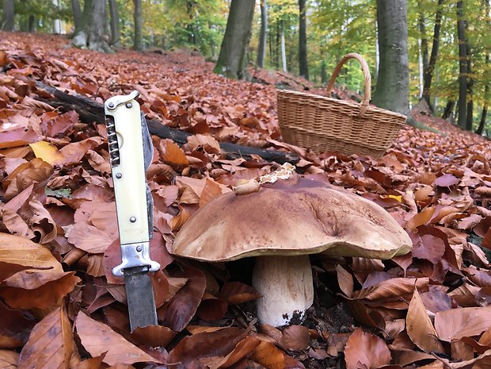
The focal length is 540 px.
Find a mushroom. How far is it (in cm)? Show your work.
Position in the image: (288, 237)
Edges: (172, 249), (405, 232)
Apparent span = √((405 - 172)² + (249 - 232)²) = 234 px
Real span ≈ 16.4 cm
Distance = focal length · real span / apparent span = 540 · 16.4 / 234 = 37.8 cm
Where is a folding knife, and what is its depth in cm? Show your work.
Position in the image: (132, 203)
Edges: (123, 96), (142, 324)
Apparent span = √((142 - 123)² + (324 - 96)²) = 229 px
Real span ≈ 14.9 cm
Distance = focal length · real span / apparent span = 540 · 14.9 / 229 = 35.1 cm
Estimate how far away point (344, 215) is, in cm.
37.7
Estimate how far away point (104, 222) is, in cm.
42.4
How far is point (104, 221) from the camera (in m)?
0.42
